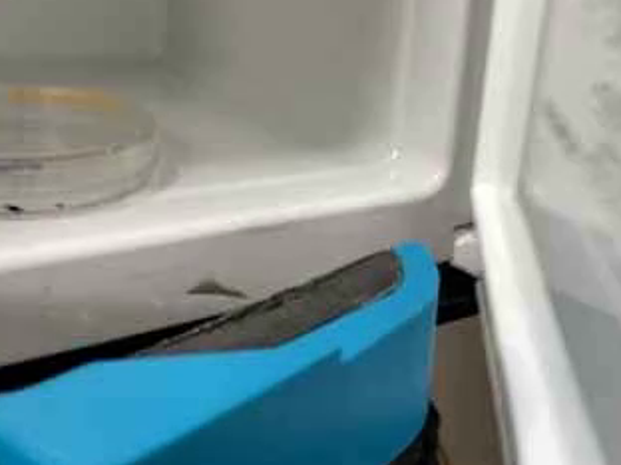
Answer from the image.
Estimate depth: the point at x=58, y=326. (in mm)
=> about 280 millimeters
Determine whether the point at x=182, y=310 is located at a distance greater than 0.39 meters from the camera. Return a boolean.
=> false
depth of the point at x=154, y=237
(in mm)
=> about 290 millimeters
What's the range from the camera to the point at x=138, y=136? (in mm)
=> about 396 millimeters
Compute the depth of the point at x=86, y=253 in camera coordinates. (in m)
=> about 0.278 meters
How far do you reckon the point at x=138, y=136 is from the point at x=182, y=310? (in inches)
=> about 4.7 inches
